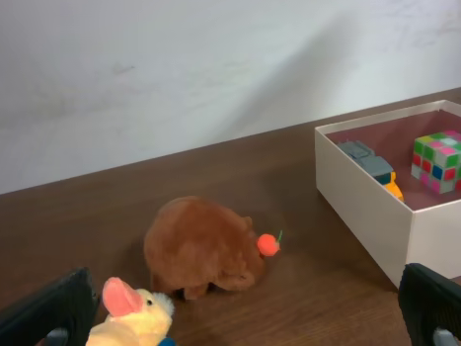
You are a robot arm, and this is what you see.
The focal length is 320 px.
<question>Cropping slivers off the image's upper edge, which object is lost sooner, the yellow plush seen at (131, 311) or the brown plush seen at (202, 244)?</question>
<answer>the brown plush</answer>
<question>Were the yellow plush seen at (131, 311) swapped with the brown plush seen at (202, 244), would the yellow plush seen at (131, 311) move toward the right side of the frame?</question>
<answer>yes</answer>
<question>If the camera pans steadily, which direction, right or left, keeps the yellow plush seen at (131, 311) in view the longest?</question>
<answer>left</answer>
